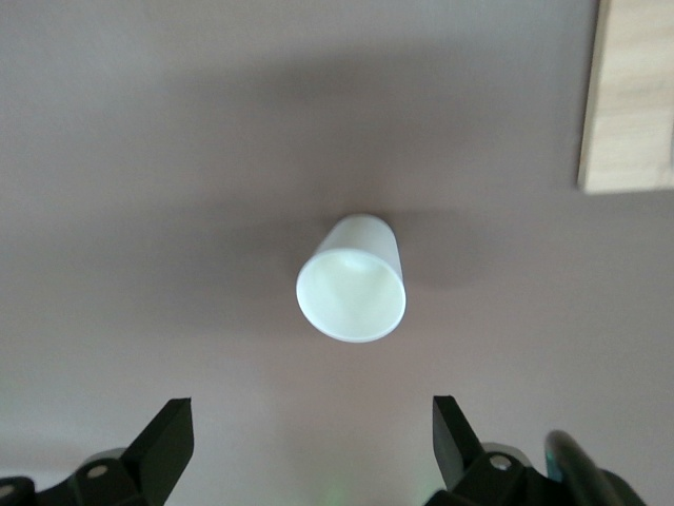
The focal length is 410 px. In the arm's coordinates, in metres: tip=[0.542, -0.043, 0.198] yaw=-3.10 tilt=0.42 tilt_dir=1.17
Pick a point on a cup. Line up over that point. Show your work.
Cup: pixel (340, 299)
Spot straight below the gripper: (363, 229)
Gap right in the image ≈ -0.013 m
Gap up in the image ≈ -0.047 m
Image right, in the arm's axes = (cos(yaw), sin(yaw)) = (cos(-3.10), sin(-3.10)) = (-0.999, -0.042)
Image up, in the arm's axes = (-sin(yaw), cos(yaw)) = (0.042, -0.999)
Move = gap right × image right + gap up × image up = -0.013 × (-0.999, -0.042) + (-0.047) × (0.042, -0.999) = (0.011, 0.047) m
New position = tip + move = (0.542, -0.043) + (0.011, 0.047) = (0.553, 0.004) m
Distance to move = √(0.011² + 0.047²) = 0.048 m
Already lined up (within 0.02 m)? 0.048 ≥ 0.02, so no
